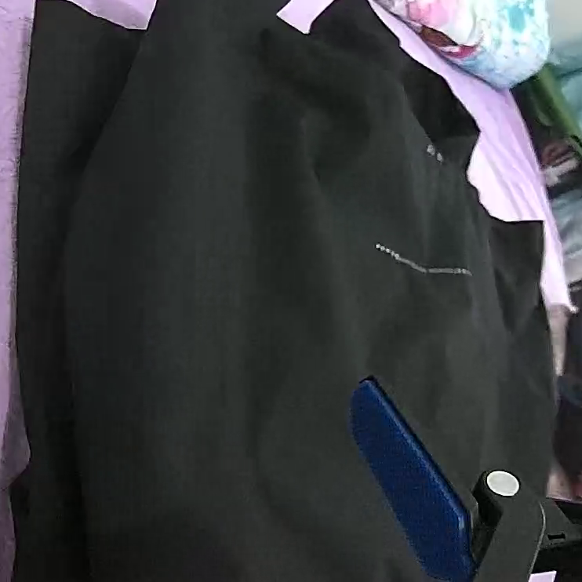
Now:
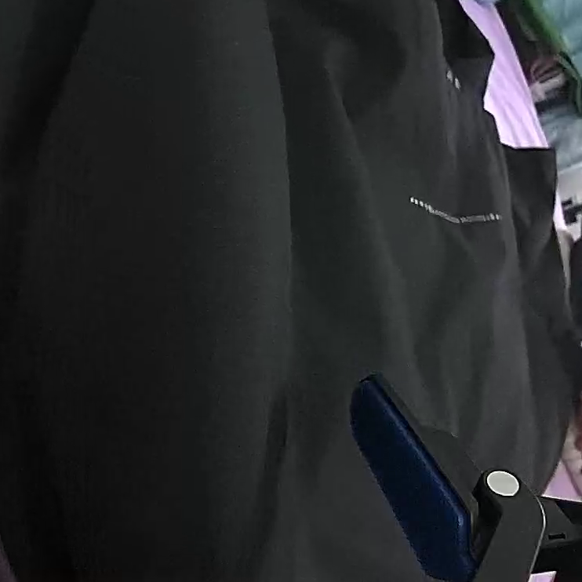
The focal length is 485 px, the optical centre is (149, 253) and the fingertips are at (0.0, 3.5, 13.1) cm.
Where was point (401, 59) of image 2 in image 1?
[367, 132]
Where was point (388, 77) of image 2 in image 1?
[356, 146]
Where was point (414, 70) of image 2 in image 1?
[379, 141]
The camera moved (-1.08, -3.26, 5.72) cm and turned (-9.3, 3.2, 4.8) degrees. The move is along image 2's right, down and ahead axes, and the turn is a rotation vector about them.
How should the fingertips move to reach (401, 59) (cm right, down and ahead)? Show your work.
Match in image 1: (367, 132)
Lens distortion: too large to triangulate
Depth ≈ 17.8 cm
Right of the camera ≈ 11.0 cm
Down from the camera ≈ -8.4 cm
Offset = (right, down, depth) − fingertips = (11.0, -8.4, 17.8) − (0.0, 3.5, 13.1) = (11.0, -11.9, 4.7) cm
Would the fingertips close on that exact spot? no
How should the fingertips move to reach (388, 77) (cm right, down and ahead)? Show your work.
Match in image 1: (356, 146)
Lens distortion: too large to triangulate
Depth ≈ 18.3 cm
Right of the camera ≈ 10.4 cm
Down from the camera ≈ -7.7 cm
Offset = (right, down, depth) − fingertips = (10.4, -7.7, 18.3) − (0.0, 3.5, 13.1) = (10.4, -11.2, 5.2) cm
Would the fingertips close on that exact spot? no
